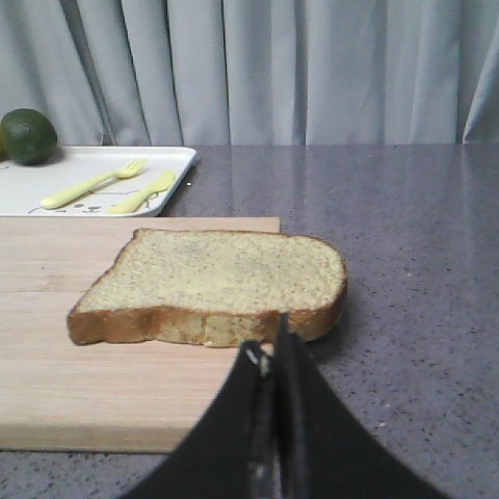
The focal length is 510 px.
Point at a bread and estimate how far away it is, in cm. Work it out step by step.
Pixel: (211, 288)
Edge pixels: (91, 286), (346, 290)
Apparent size = sqrt((346 - 91)**2 + (290 - 286)**2) = 255 px
Physical size ~ 14.1 cm
Depth = focal length * physical size / apparent size = 510 * 14.1 / 255 = 28.2 cm
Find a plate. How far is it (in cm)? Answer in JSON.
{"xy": [3, 187], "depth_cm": 56.5}
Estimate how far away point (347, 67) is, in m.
0.711
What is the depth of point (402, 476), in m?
0.064
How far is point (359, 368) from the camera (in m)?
0.269
